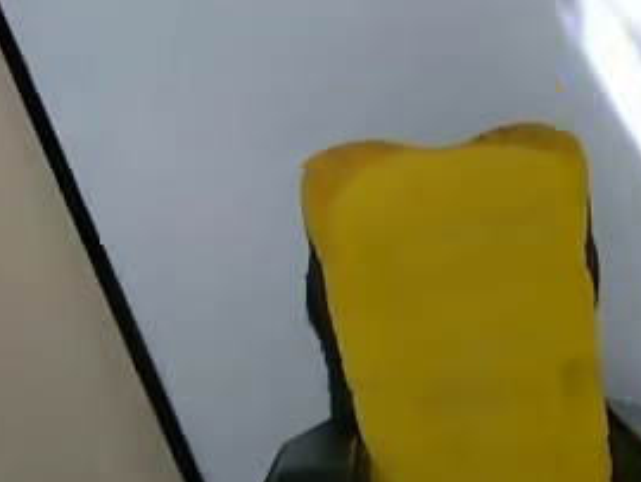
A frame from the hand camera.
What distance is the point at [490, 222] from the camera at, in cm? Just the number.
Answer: 9.1
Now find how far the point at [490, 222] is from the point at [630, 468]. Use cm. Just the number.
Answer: 2.7
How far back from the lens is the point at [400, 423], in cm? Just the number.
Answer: 8.3
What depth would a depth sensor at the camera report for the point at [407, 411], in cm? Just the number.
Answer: 8.4
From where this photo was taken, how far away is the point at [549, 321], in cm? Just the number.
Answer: 8.6
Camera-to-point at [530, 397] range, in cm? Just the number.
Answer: 8.3
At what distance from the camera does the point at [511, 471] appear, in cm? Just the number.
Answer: 8.0
